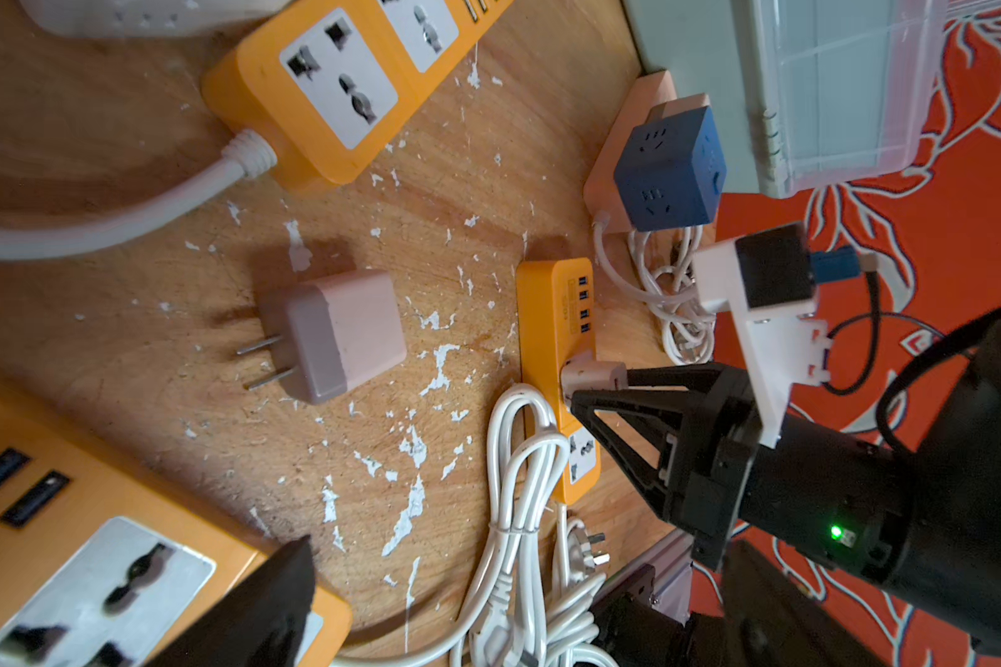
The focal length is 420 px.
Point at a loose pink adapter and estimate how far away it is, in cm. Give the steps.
Pixel: (340, 335)
Edge pixels: (315, 280), (341, 395)
Apparent size = √((341 − 315)² + (395 − 280)²) = 118 px
Actual size ≈ 4.2 cm
Depth = focal length × actual size ÷ apparent size = 420 × 4.2 ÷ 118 = 14.9 cm
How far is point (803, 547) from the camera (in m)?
0.194
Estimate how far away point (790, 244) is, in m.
0.175
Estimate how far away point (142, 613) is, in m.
0.115
